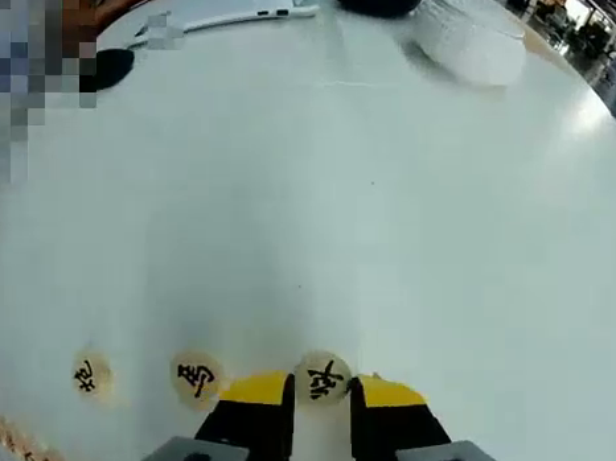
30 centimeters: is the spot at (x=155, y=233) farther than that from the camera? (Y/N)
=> N.
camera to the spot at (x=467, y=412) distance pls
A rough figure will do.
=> 11 centimeters.
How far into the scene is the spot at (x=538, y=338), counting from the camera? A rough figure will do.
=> 13 centimeters.
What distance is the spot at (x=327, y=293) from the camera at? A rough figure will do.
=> 14 centimeters.
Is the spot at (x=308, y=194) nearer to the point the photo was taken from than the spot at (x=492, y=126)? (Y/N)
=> Y.
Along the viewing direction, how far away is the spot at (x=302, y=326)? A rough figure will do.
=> 13 centimeters.
